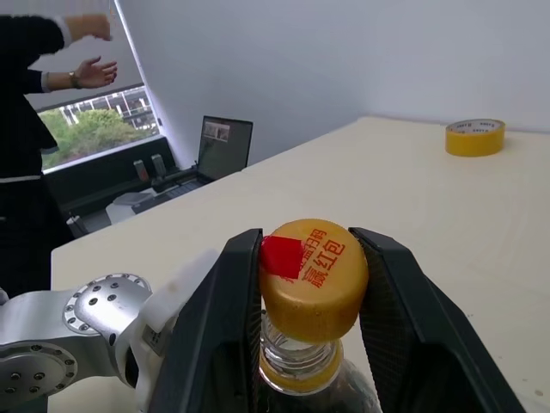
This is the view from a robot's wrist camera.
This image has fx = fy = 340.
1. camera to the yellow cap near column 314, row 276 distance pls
Approximately 78 mm
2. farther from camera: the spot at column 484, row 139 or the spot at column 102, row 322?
The spot at column 484, row 139
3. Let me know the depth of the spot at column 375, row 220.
Approximately 445 mm
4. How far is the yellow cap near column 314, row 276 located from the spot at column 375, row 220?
Approximately 388 mm
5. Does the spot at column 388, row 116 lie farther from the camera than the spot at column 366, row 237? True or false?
True
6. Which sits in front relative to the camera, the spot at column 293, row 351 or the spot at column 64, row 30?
The spot at column 293, row 351
